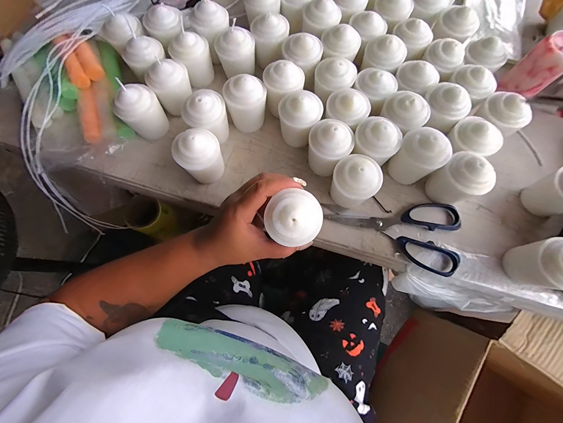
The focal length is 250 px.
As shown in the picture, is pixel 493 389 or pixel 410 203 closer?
pixel 410 203

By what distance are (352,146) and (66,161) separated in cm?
40.1

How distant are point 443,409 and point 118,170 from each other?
606 millimetres

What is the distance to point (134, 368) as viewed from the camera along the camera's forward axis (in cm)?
18.5

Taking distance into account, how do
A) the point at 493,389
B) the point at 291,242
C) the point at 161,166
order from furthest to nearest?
1. the point at 493,389
2. the point at 161,166
3. the point at 291,242

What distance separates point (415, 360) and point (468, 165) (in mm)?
352

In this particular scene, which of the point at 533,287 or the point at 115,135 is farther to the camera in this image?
the point at 115,135

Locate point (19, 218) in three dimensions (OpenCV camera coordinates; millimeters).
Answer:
(-1138, 33, 1098)

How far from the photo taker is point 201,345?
0.758 feet

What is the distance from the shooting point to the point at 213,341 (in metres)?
0.240

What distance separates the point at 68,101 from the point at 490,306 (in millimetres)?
735

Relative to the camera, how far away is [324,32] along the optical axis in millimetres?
370

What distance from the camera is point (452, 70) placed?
0.358 meters

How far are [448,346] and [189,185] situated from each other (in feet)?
1.623

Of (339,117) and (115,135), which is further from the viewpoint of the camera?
(115,135)

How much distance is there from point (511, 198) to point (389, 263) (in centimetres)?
20.0

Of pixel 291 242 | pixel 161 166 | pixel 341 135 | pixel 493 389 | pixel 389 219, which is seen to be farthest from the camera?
pixel 493 389

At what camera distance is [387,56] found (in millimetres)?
356

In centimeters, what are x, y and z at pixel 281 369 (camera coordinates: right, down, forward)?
(0.0, 14.4, 23.0)

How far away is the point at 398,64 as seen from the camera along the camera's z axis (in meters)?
0.362

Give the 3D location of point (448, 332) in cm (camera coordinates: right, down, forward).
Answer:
(29.0, 21.0, 43.8)

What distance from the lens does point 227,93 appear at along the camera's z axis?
0.336m

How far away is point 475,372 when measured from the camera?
0.383 m
